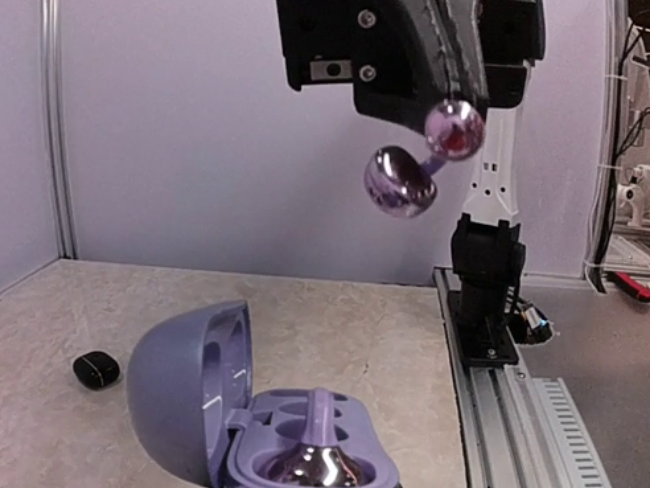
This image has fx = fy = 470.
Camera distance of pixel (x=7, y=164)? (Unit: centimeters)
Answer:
Around 69.4 centimeters.
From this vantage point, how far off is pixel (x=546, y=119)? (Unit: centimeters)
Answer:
It's roughly 69.9 centimeters from the lens.
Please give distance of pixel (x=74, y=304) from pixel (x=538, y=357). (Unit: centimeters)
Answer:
It's about 64.5 centimeters.
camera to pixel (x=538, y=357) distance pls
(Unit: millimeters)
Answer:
Roughly 514 millimeters.
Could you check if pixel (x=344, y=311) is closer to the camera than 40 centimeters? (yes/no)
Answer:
No.
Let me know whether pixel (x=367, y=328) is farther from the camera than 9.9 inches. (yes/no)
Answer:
Yes.
